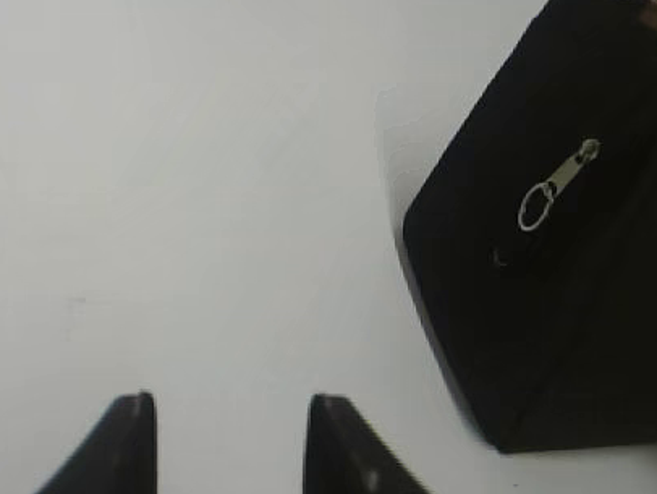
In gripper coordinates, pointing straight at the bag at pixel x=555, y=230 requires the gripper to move down.
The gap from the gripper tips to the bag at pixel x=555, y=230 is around 26.6 cm.
